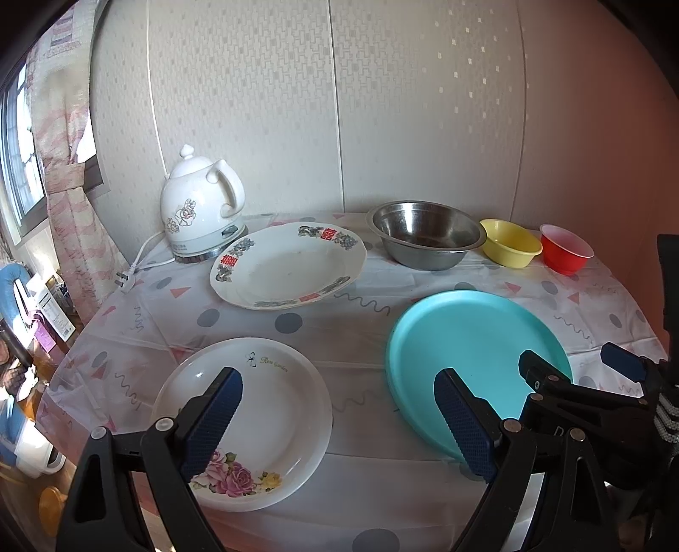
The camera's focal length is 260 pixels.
Now find how far the large white plate at [289, 268] is from the rose plate at [263, 408].
(a) 29.5 centimetres
(b) 58.6 centimetres
(c) 41.6 centimetres
(d) 20.9 centimetres
d
Is pixel [322, 114] nearer the camera than the rose plate at [263, 408], or is it the reverse?
(a) pixel [322, 114]
(b) the rose plate at [263, 408]
b
Distance of the large white plate at [289, 268] from the lens?
(a) 77.2 centimetres
(b) 35.9 centimetres
b
The white kettle at [200, 212] is less than 20 centimetres from camera, true?
(a) No
(b) Yes
a
Pixel [254, 170] vs pixel [118, 245], which is nearer the lens?
(a) pixel [118, 245]
(b) pixel [254, 170]
b
Could you estimate how far pixel [264, 506] is from the camera?
(a) 5.6 centimetres
(b) 11.9 centimetres
(c) 25.5 centimetres
b
Out of pixel [258, 460] and pixel [134, 274], which is closer in?
(a) pixel [258, 460]
(b) pixel [134, 274]
a
Pixel [332, 308] — depth?
(a) 63.2 centimetres
(b) 29.4 centimetres
b
